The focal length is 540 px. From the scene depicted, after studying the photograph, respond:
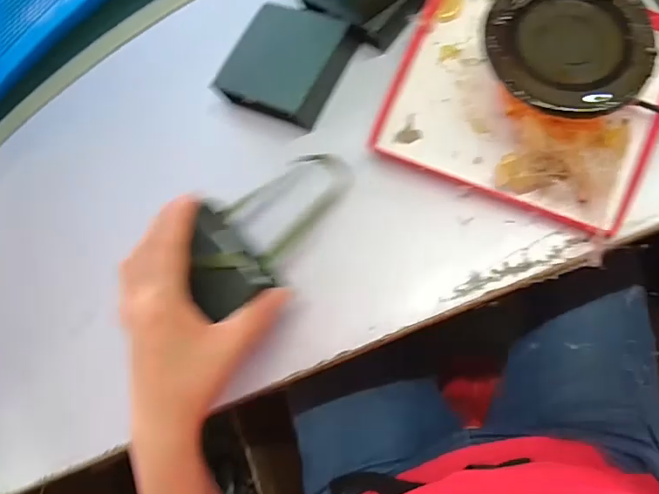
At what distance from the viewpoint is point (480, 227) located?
378mm

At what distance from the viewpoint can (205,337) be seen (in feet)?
1.102

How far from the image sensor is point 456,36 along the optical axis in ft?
1.314

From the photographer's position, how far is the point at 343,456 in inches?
19.65

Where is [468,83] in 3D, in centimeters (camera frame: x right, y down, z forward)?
(10.2, -12.8, 39.3)

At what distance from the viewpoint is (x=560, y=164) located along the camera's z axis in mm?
332

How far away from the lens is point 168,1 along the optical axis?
0.476 meters

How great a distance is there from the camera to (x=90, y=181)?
48.8 cm

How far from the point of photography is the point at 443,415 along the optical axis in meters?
0.531

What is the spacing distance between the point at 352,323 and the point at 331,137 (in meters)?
0.148

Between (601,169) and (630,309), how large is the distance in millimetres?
234

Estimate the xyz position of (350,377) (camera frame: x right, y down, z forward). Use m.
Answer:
(0.020, 0.140, 0.568)

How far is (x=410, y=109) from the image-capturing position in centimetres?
40.5

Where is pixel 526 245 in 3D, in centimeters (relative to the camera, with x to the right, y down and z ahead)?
(14.0, -0.2, 36.7)
